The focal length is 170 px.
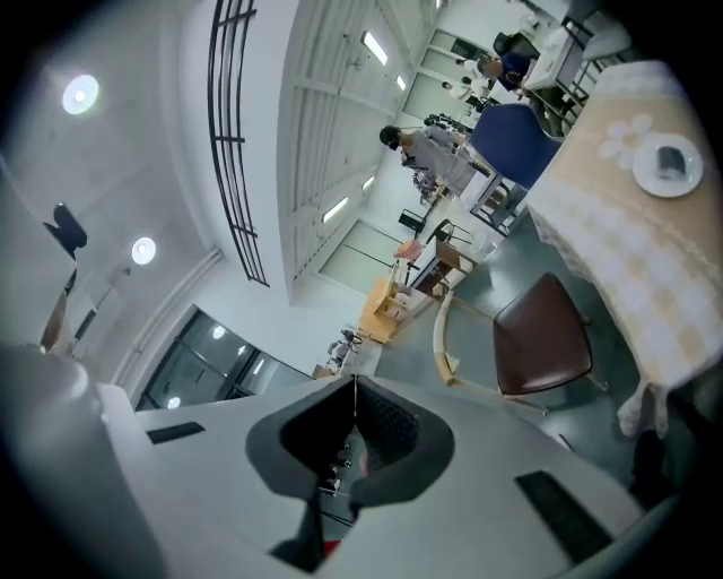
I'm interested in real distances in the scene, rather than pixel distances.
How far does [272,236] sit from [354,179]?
318.6cm

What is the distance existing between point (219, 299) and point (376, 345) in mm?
3791

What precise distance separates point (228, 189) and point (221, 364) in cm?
338.9

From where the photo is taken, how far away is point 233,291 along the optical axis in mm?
3563

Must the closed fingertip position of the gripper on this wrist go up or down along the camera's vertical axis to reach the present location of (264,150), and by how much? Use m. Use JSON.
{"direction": "up", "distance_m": 1.513}

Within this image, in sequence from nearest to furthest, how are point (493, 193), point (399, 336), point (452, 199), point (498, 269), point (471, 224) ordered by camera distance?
1. point (498, 269)
2. point (493, 193)
3. point (471, 224)
4. point (399, 336)
5. point (452, 199)

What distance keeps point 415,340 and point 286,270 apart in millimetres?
2479

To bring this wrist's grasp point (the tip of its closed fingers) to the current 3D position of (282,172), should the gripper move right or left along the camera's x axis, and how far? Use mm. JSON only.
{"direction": "left", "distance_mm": 837}

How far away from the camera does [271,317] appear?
3.563 metres

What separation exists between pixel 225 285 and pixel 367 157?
528.3 centimetres

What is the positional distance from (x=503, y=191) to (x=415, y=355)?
2.266 meters

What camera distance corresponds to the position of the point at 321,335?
12.043 feet

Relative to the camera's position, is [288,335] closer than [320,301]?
Yes

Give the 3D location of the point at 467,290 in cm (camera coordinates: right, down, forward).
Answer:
(113.0, -2.5, 158.6)

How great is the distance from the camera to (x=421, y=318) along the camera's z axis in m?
2.554

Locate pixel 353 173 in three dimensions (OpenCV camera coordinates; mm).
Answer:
(-124, -3237, 4100)

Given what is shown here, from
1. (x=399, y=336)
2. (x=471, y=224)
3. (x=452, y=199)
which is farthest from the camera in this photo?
(x=452, y=199)

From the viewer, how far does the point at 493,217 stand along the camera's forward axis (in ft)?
4.275

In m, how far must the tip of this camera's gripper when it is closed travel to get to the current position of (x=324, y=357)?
3.643

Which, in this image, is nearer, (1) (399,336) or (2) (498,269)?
(2) (498,269)

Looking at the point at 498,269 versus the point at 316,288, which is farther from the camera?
the point at 316,288

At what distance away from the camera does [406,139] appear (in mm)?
1323

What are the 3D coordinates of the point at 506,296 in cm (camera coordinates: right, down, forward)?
(109.9, 3.2, 102.5)

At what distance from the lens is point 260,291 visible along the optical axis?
3.765 m

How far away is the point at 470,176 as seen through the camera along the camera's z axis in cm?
131.6

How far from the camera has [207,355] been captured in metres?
2.905

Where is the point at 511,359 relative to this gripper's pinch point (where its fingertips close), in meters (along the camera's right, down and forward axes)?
(0.562, 0.188, 0.364)
